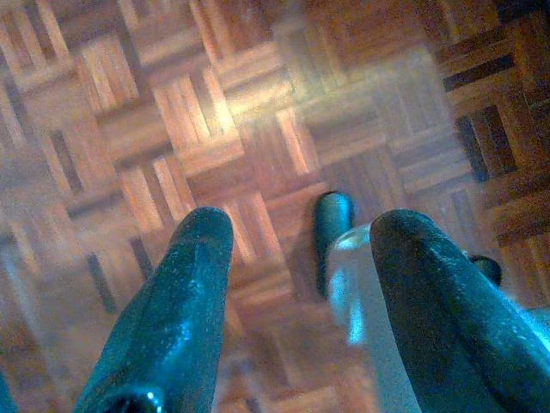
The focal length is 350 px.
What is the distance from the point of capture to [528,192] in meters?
0.644

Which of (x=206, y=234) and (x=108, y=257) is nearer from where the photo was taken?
(x=206, y=234)

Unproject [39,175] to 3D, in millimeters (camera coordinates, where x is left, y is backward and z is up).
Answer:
(494, -720, 65)

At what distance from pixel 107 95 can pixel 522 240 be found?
852 mm

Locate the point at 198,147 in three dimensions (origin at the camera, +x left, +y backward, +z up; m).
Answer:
(0.153, -0.685, 0.115)

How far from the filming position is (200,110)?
2.220ft

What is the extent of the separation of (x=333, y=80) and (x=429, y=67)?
0.176 meters

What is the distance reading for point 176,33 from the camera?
0.664 meters

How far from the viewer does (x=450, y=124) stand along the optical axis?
0.643 m

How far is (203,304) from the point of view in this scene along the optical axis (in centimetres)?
6.2

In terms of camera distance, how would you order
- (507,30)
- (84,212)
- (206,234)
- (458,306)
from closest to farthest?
(458,306), (206,234), (507,30), (84,212)

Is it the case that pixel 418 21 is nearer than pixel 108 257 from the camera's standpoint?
Yes

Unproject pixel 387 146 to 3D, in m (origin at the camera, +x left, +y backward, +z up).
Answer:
(-0.208, -0.654, 0.112)

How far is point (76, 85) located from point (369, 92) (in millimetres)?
578

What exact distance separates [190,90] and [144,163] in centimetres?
17.0

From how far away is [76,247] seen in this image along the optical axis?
28.72 inches

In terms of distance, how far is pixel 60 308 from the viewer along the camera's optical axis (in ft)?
2.452

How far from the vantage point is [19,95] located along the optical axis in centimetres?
70.5

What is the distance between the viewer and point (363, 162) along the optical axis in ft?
2.161

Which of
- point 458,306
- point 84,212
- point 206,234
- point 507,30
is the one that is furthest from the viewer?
point 84,212

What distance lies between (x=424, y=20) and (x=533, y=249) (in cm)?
47.6

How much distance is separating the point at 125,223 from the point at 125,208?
30 mm

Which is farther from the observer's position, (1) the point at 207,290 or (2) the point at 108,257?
(2) the point at 108,257
